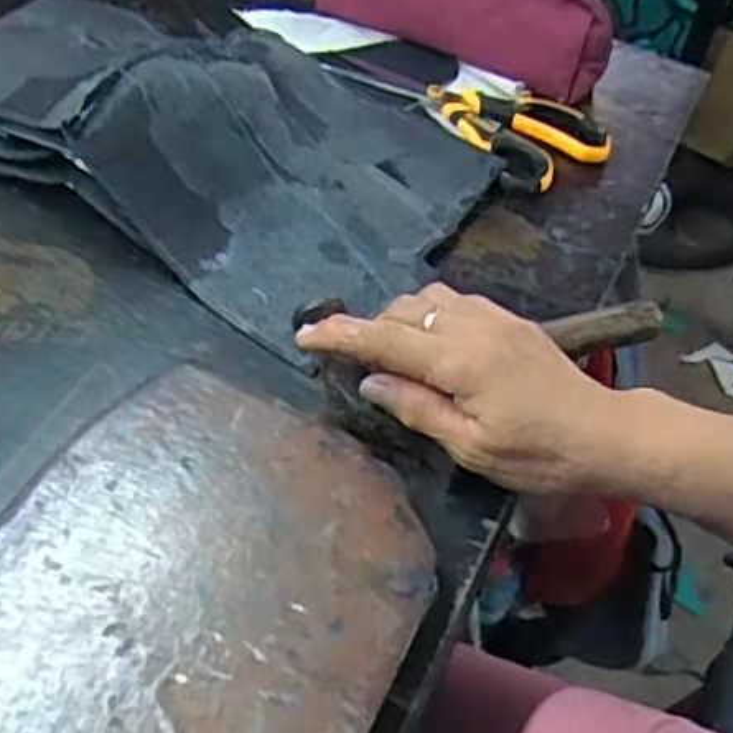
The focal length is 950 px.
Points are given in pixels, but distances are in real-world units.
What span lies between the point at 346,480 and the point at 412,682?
89 mm

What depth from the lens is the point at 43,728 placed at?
342 millimetres

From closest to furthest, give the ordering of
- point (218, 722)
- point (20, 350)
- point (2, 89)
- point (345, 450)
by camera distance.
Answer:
1. point (218, 722)
2. point (345, 450)
3. point (20, 350)
4. point (2, 89)

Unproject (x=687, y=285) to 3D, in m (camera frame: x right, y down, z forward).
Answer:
(0.545, -0.137, 1.581)

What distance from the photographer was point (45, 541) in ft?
1.278

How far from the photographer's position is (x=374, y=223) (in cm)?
53.2

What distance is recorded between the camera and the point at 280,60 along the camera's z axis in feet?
1.951

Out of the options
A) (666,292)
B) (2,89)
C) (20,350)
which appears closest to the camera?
(20,350)

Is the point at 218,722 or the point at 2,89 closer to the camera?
the point at 218,722

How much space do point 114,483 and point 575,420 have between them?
0.200 meters

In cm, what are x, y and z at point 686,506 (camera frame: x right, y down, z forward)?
(14.0, 6.1, 41.1)

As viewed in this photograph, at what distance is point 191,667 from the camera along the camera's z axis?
1.181ft

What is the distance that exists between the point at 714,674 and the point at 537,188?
373 millimetres

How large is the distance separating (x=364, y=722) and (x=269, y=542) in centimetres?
8.3

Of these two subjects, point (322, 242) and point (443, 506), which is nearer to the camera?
point (443, 506)

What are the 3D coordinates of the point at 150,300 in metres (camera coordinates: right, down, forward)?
(-0.114, -0.035, 0.508)

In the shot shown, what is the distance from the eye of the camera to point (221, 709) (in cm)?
35.1

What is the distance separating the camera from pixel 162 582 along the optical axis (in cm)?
38.3

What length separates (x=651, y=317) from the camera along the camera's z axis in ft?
1.626

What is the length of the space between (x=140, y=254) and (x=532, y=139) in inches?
10.40

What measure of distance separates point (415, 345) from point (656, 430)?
0.113 m

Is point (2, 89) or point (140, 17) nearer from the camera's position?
point (2, 89)

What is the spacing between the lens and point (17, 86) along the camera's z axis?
0.572m
